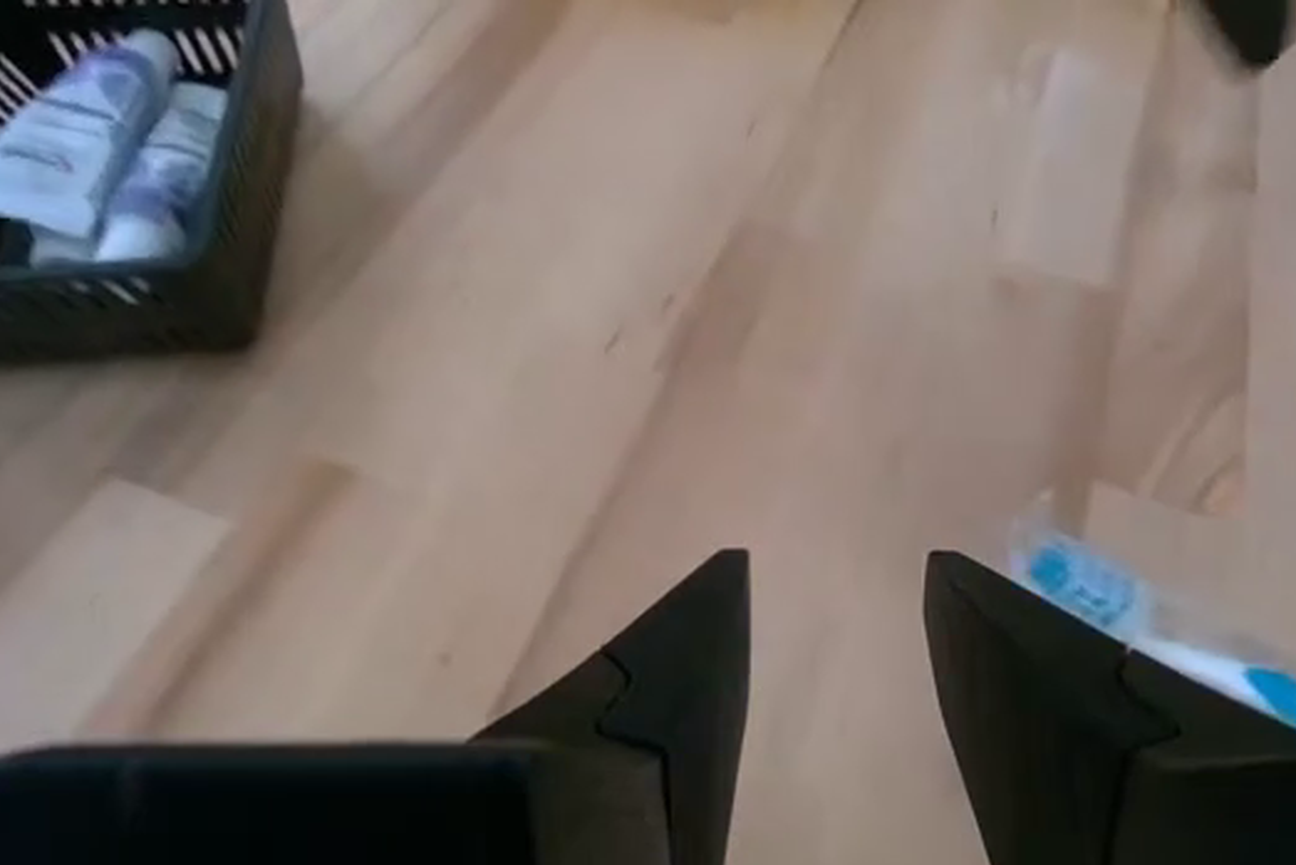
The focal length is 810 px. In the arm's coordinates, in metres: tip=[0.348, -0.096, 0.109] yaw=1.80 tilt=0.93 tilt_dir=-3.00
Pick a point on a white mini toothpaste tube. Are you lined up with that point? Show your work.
White mini toothpaste tube: pixel (50, 164)
Spot straight below the gripper: (761, 768)
Gap right in the picture ≈ -0.221 m
Gap up in the picture ≈ 0.159 m
Picture right, in the arm's axes = (cos(yaw), sin(yaw)) = (cos(1.80), sin(1.80)) = (-0.227, 0.974)
Picture up, in the arm's axes = (-sin(yaw), cos(yaw)) = (-0.974, -0.227)
Move = gap right × picture right + gap up × picture up = -0.221 × (-0.227, 0.974) + 0.159 × (-0.974, -0.227) = (-0.105, -0.251) m
Goal = tip + move = (0.348, -0.096) + (-0.105, -0.251) = (0.243, -0.347) m
Length of the move = √((-0.105)² + (-0.251)²) = 0.272 m
Lined up (within 0.02 m)? 0.272 ≥ 0.02, so no
